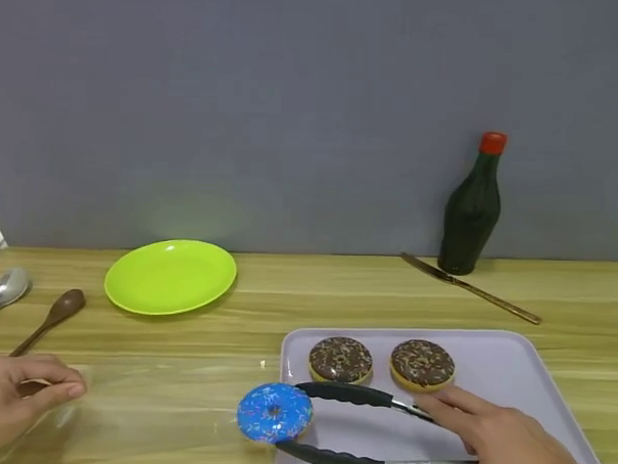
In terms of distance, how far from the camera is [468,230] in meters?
0.644

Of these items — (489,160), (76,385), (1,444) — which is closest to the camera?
(1,444)

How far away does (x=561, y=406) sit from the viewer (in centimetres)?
46.6

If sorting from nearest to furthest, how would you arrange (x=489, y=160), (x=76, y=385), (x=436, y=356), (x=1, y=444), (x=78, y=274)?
(x=1, y=444), (x=76, y=385), (x=436, y=356), (x=489, y=160), (x=78, y=274)

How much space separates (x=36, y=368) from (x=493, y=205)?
0.564 metres

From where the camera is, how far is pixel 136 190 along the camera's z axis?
854mm

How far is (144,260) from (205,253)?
7.9 centimetres

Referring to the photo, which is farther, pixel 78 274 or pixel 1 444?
pixel 78 274

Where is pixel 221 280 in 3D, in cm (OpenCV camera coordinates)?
(-11.7, 7.2, 62.1)

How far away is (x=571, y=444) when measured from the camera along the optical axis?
431 mm

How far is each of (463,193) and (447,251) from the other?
10.3 centimetres

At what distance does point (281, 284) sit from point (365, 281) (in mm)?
120

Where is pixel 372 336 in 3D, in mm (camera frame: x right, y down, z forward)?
(78, 141, 556)

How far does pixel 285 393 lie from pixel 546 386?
289mm

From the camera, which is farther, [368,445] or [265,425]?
[368,445]

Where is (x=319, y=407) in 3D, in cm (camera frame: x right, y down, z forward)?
(1.2, 21.9, 51.0)

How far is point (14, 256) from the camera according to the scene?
699mm

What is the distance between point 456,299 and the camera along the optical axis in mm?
625

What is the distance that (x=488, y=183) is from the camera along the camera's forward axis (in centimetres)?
61.0

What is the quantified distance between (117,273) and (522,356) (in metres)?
0.521

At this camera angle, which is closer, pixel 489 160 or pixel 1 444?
pixel 1 444

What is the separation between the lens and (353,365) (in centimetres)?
48.8

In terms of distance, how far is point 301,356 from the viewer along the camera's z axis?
521 mm
